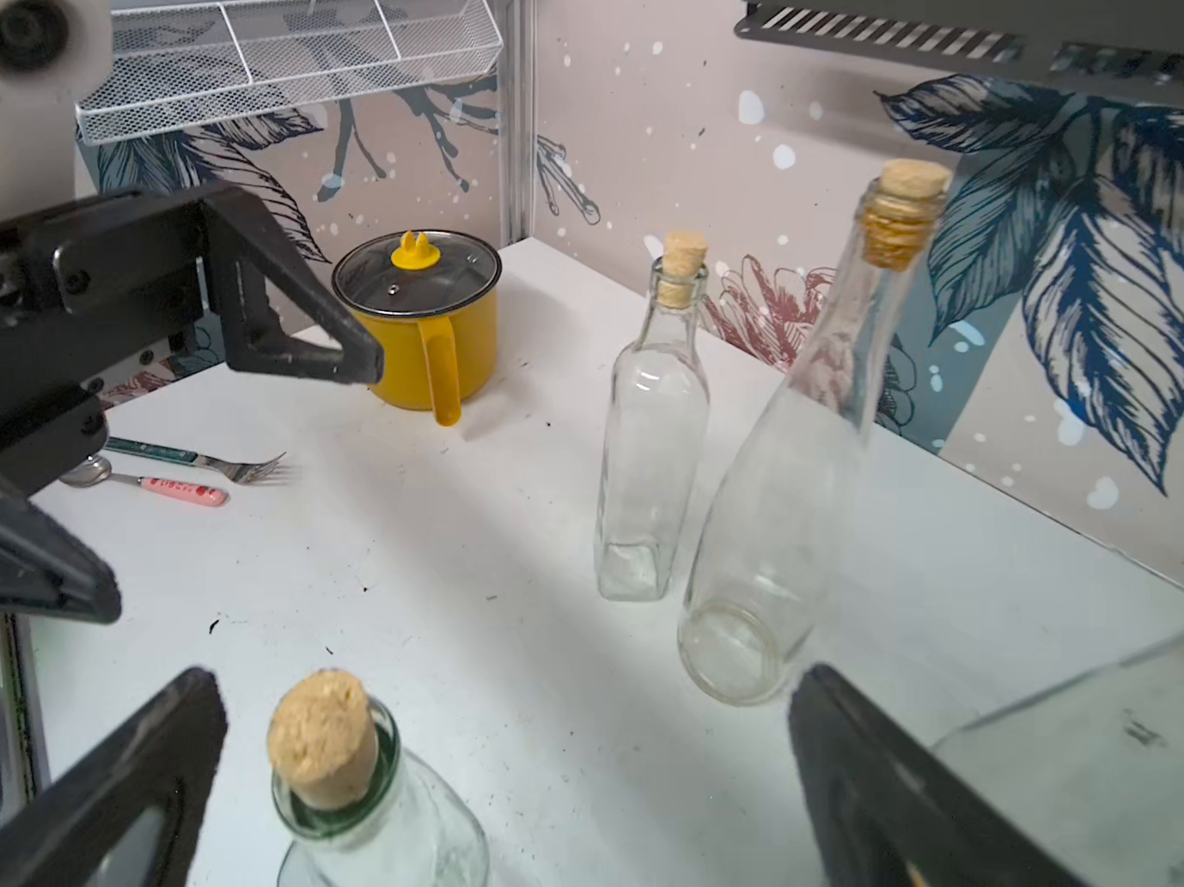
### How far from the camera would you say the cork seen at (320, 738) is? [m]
0.12 metres

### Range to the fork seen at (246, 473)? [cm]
55 centimetres

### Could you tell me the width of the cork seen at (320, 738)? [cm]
2 centimetres

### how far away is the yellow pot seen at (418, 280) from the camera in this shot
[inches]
22 inches

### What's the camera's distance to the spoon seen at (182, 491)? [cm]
53 centimetres

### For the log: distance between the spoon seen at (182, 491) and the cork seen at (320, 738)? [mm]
482 millimetres

